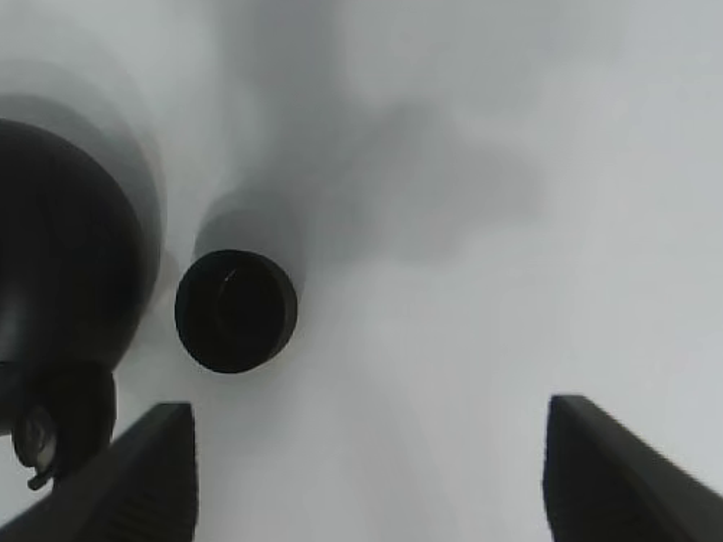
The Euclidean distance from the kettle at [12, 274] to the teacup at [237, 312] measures nine centimetres.
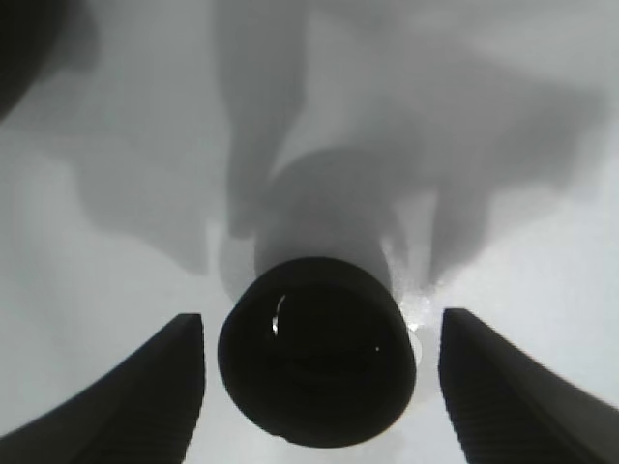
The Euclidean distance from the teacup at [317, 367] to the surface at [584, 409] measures nine centimetres.
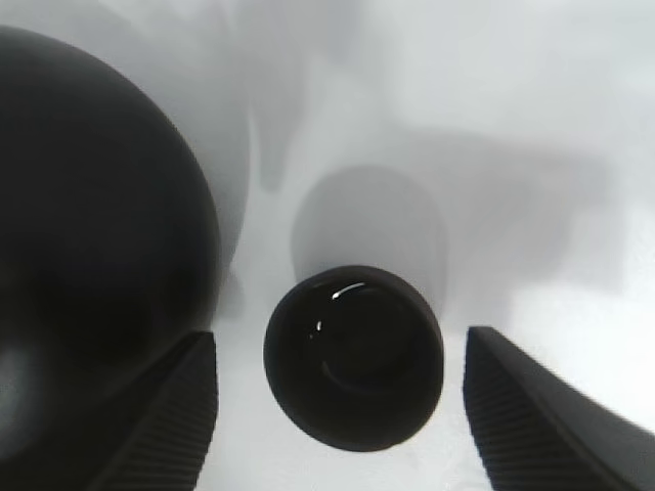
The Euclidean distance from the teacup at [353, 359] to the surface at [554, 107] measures nine centimetres.
